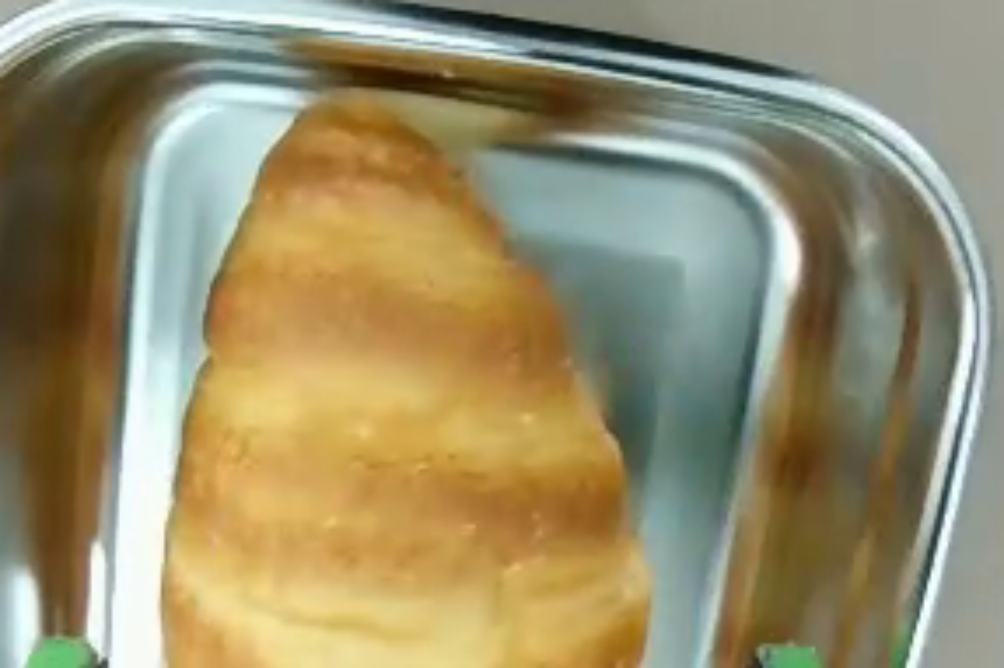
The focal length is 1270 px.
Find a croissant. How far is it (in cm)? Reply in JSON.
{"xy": [404, 533], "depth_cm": 15.2}
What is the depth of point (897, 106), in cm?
18.3
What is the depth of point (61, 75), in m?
0.149
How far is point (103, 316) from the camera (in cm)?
19.1
